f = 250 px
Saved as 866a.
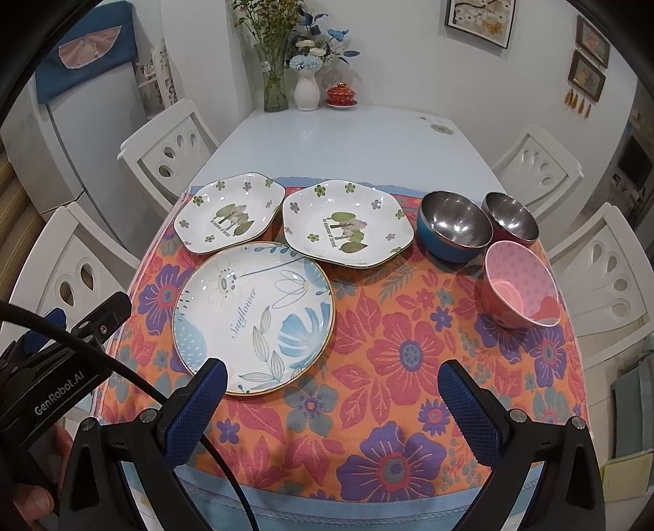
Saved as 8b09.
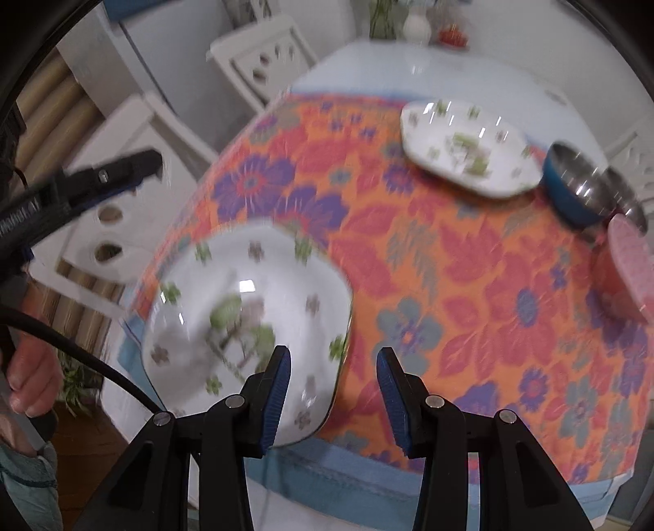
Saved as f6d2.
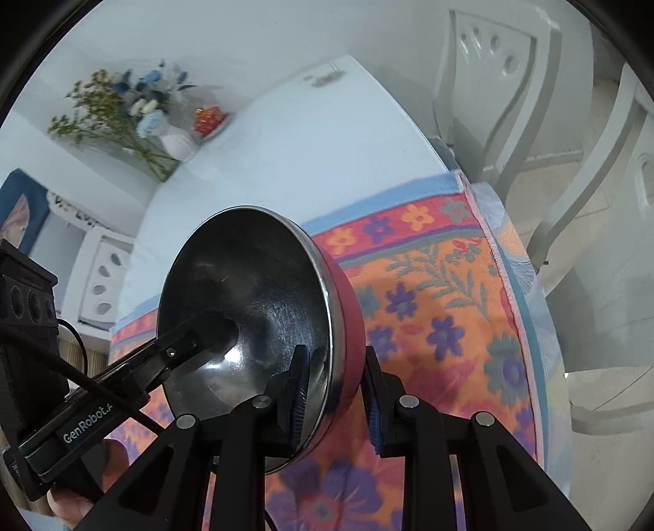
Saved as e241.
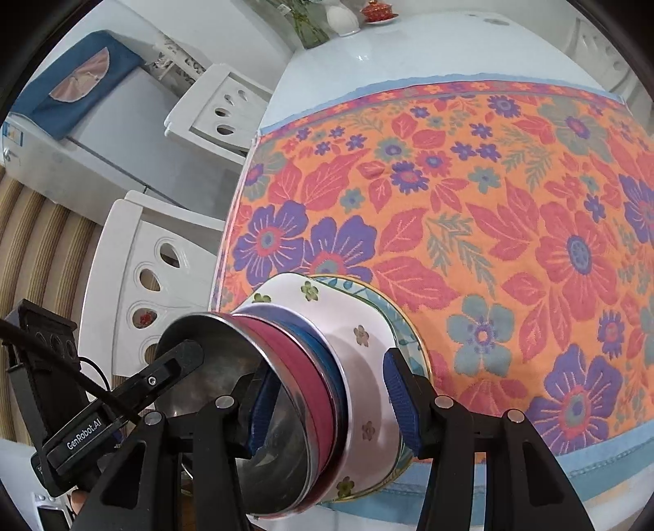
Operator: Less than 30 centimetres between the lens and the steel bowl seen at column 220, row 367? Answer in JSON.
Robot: {"result": true}
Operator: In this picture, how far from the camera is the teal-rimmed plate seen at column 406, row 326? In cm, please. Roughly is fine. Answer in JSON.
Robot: {"result_cm": 17}
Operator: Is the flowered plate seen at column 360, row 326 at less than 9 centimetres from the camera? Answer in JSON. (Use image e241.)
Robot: {"result": false}
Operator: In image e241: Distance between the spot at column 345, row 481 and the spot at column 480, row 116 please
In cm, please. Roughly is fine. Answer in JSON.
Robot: {"result_cm": 40}
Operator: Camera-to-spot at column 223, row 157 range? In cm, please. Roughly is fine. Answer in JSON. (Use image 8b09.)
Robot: {"result_cm": 32}
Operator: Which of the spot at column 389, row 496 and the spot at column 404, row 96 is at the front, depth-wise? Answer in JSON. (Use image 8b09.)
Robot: {"result": "spot at column 389, row 496"}
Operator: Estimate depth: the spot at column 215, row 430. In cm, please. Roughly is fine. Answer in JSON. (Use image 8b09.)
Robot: {"result_cm": 6}
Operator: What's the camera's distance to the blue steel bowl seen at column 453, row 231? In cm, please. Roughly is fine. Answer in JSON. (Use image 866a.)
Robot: {"result_cm": 36}
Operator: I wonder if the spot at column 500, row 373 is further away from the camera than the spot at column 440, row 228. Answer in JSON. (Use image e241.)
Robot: {"result": false}
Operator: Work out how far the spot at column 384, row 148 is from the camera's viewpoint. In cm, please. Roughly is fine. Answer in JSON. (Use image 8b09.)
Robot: {"result_cm": 28}
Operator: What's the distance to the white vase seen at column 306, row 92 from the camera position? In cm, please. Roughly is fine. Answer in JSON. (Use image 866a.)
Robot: {"result_cm": 67}
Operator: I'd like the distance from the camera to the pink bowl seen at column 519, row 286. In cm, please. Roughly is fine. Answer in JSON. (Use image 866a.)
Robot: {"result_cm": 32}
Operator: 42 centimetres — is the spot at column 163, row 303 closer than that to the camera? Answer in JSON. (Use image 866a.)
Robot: {"result": true}
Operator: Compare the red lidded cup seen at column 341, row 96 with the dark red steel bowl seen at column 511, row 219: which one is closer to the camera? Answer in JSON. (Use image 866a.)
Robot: {"result": "dark red steel bowl"}
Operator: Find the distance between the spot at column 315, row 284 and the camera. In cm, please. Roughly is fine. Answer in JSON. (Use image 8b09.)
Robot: {"result_cm": 19}
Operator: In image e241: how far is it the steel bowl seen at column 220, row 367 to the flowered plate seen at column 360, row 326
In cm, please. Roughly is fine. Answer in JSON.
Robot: {"result_cm": 10}
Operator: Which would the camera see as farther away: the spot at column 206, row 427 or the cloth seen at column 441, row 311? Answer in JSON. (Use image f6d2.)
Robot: {"result": "cloth seen at column 441, row 311"}
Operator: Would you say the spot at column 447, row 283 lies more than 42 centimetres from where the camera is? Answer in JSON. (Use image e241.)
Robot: {"result": false}
